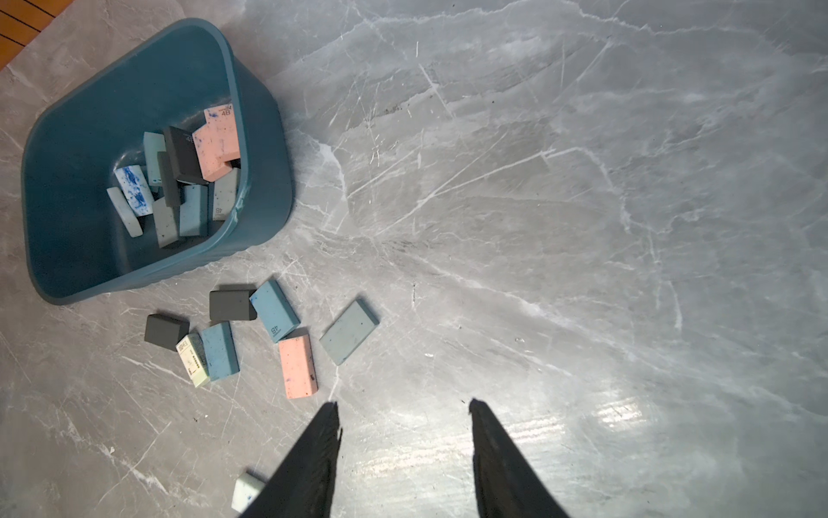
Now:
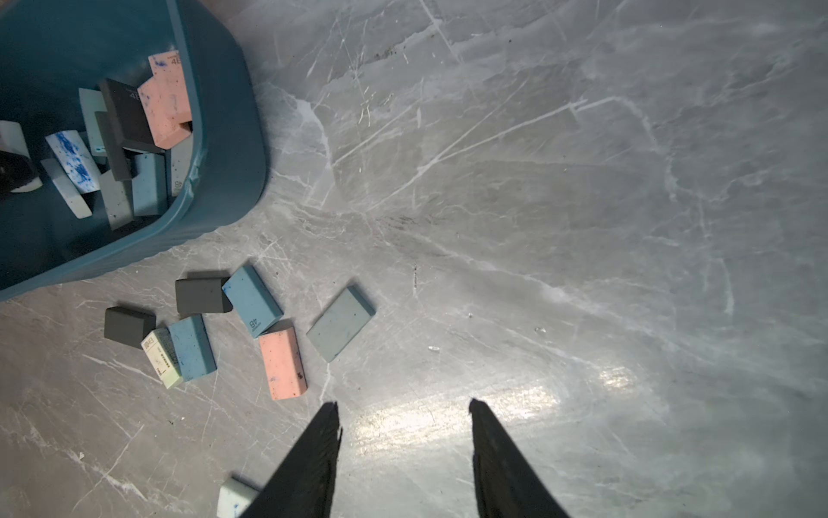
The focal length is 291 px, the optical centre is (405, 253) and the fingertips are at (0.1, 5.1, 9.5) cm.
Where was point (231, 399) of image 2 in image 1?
[250, 399]
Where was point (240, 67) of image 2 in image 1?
[275, 117]
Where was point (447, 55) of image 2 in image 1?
[442, 111]
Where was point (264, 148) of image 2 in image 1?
[291, 182]
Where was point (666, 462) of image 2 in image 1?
[631, 461]
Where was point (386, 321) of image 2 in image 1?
[388, 330]
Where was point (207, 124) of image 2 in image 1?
[251, 163]
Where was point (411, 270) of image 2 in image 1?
[410, 286]
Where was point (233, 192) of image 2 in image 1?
[265, 217]
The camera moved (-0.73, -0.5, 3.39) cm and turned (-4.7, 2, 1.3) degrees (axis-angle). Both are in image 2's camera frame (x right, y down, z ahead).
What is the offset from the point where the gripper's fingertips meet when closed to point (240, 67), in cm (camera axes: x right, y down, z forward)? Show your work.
Match in image 1: (275, 117)
Lens distortion: small
Corrected for the turn = (275, 117) rotated by (4.7, -2, -1.3) degrees = (253, 87)
Parallax in y = 87 - 67 = 20 px
Pixels from centre = 87 - 253 = -166 px
Depth = (focal length × move down - pixels from centre × move ahead) / parallax = (291 × (-0.5) - (-166) × 3.39) / 20 = (-145.5 - (-562.74)) / 20 = 417.24 / 20 = 20.9 cm
Right of the camera ≈ -11.8 cm
Down from the camera ≈ -12.5 cm
From the fingertips = (right, down, depth) - fingertips = (-11.8, -12.5, 20.9) - (0.1, 5.1, 9.5) = (-11.9, -17.6, 11.4) cm
Would closing now pinch that exact spot? no
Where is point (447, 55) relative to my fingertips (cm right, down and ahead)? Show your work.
Match in image 1: (442, 111)
Lens distortion: small
Corrected for the turn = (442, 111) rotated by (4.7, -2, -1.3) degrees = (430, 80)
Parallax in y = 80 - 55 = 25 px
Pixels from centre = 80 - 253 = -173 px
Depth = (focal length × move down - pixels from centre × move ahead) / parallax = (291 × (-0.5) - (-173) × 3.39) / 25 = (-145.5 - (-586.47)) / 25 = 440.97 / 25 = 17.6 cm
Right of the camera ≈ 2.6 cm
Down from the camera ≈ -11.1 cm
From the fingertips = (right, down, depth) - fingertips = (2.6, -11.1, 17.6) - (0.1, 5.1, 9.5) = (2.5, -16.2, 8.1) cm
Would closing now pinch that exact spot? no
